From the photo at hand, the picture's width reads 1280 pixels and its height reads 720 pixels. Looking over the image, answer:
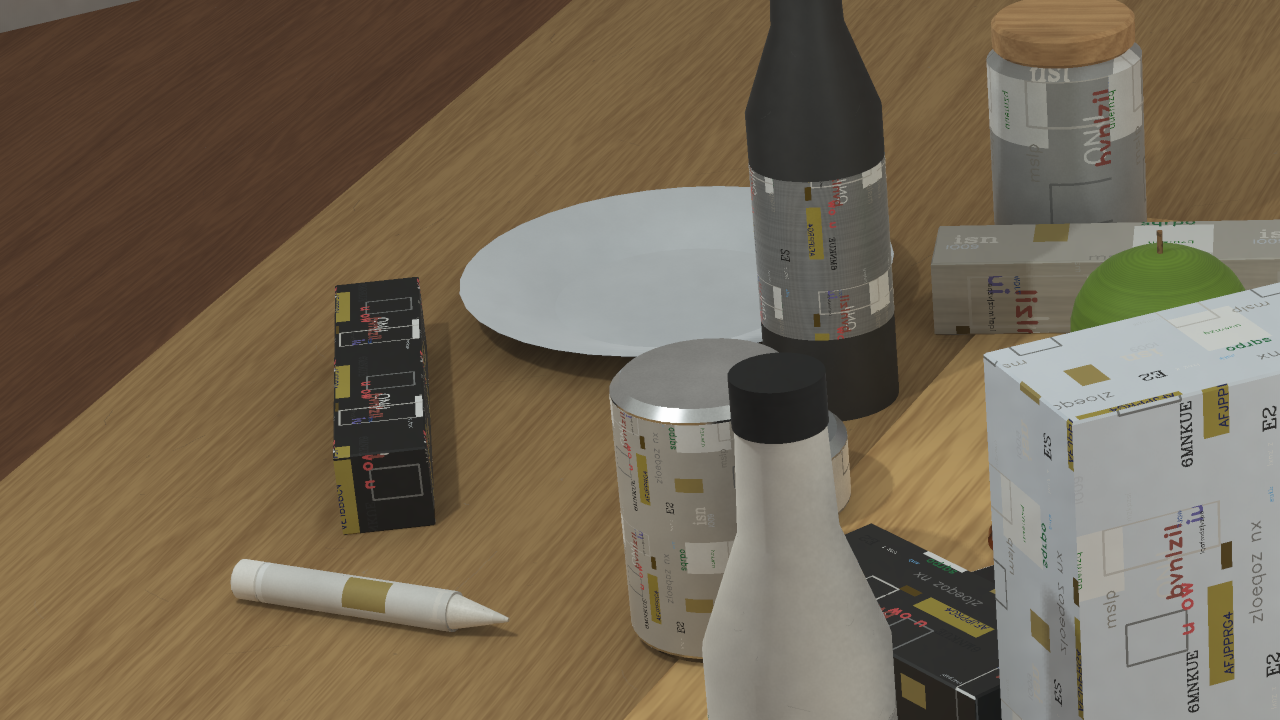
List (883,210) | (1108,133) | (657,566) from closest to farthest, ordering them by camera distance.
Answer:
(657,566), (883,210), (1108,133)

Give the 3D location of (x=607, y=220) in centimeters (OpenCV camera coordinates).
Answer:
(-1.6, -7.0, 181.7)

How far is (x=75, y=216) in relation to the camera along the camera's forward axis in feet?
12.29

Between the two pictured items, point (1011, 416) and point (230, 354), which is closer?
point (1011, 416)

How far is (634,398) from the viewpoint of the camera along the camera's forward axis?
138.5cm

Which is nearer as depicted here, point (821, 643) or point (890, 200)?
point (821, 643)

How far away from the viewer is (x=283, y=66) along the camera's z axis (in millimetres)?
4127

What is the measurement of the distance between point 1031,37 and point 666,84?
1.273ft

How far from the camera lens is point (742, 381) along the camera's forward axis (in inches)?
43.28

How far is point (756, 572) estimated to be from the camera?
43.88 inches

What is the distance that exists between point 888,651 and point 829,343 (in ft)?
1.56

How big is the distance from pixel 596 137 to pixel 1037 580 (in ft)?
2.92

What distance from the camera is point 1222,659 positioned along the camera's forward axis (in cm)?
111.4

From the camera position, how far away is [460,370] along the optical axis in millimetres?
1698

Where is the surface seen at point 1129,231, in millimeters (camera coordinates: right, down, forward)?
(228, -60, 1686)

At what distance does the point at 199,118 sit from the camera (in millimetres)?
3989

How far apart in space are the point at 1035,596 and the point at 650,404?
292 millimetres

